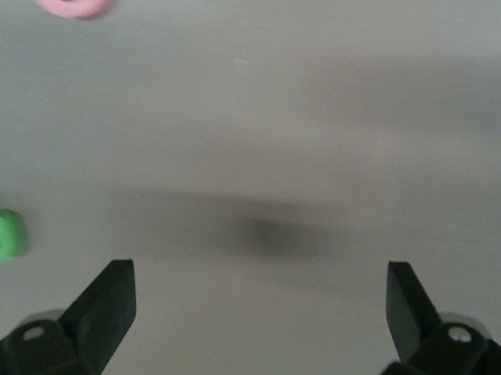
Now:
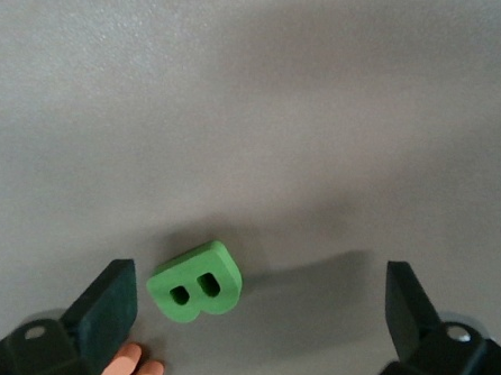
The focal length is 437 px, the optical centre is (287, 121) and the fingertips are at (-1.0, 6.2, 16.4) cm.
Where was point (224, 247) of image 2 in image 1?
[14, 217]
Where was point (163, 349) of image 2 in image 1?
out of view
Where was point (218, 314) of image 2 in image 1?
out of view
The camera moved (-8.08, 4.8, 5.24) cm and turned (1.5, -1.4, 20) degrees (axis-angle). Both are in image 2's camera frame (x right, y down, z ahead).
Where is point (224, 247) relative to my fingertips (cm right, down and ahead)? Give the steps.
In image 1: (14, 217)
Lens distortion: small
With the camera's turn undone = (14, 217) rotated by (-1.5, 1.4, -20) degrees = (77, 313)
Parallax in x = 77 − 224 = -147 px
Pixels from centre = 77 − 287 = -210 px
Depth = (focal length × move right − pixels from centre × move ahead) / parallax = (437 × (-8.08) − (-210) × 5.24) / (-147) = (-3530.96 − (-1100.4)) / (-147) = -2430.56 / (-147) = 16.5 cm
Right of the camera = (x − centre x) × depth / focal length = (224 − 287) × 16.5 / 437 = -2.4 cm
Down from the camera = (y − centre y) × depth / focal length = (247 − 121) × 16.5 / 437 = 4.8 cm
From the fingertips = (right, down, depth) − fingertips = (-2.4, 4.8, 16.5) − (-1.0, 6.2, 16.4) = (-1.4, -1.4, 0.1) cm
Would the fingertips close on that exact spot? maybe
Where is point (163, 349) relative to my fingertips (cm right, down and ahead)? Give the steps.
In image 1: out of view, so can't triangulate
Depth ≈ 17.3 cm
Right of the camera = (x − centre x) × depth / focal length = (163 − 287) × 17.3 / 437 = -4.9 cm
Down from the camera = (y − centre y) × depth / focal length = (349 − 121) × 17.3 / 437 = 9.0 cm
From the fingertips = (right, down, depth) − fingertips = (-4.9, 9.0, 17.3) − (-1.0, 6.2, 16.4) = (-3.9, 2.8, 0.9) cm
Would the fingertips close on that exact spot? no
